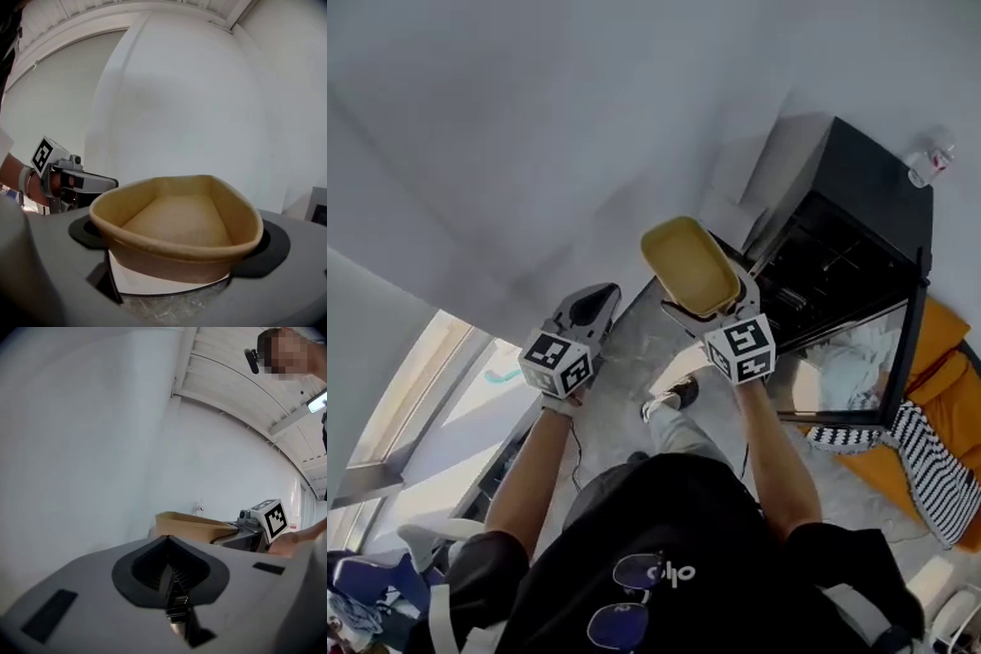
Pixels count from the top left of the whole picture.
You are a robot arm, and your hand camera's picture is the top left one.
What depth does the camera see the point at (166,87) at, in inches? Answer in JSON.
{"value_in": 14.6}
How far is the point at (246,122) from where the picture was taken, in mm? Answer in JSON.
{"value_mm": 404}
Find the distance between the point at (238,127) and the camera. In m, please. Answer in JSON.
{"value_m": 0.402}
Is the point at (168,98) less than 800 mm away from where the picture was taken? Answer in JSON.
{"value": true}
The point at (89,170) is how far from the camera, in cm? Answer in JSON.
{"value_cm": 35.2}
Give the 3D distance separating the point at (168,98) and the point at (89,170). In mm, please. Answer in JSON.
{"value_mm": 451}
